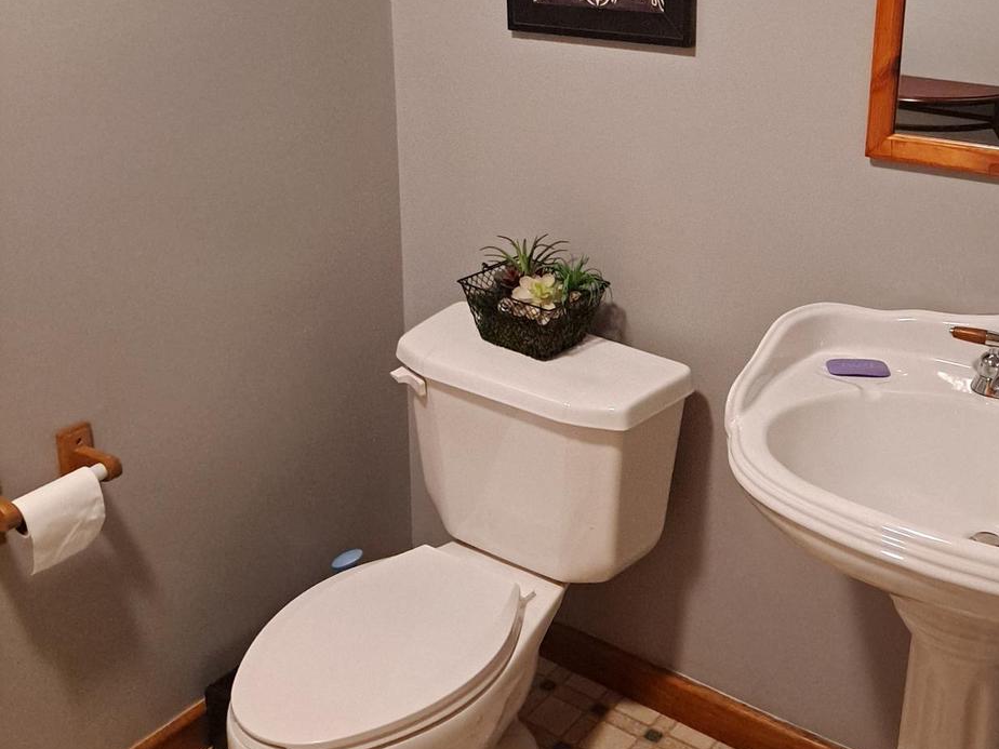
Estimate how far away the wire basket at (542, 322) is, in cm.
204.8
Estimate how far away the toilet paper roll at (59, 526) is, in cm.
172.0
